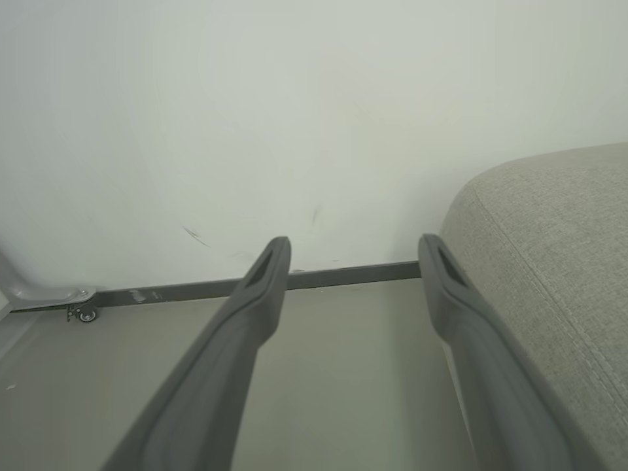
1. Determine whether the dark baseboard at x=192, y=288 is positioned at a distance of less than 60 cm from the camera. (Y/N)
N
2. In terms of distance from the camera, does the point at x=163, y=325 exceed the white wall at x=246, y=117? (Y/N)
Y
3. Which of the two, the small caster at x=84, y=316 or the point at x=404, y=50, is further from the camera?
the small caster at x=84, y=316
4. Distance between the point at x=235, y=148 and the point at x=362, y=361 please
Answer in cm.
46.2 cm
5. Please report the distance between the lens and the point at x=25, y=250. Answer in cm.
79.8 cm
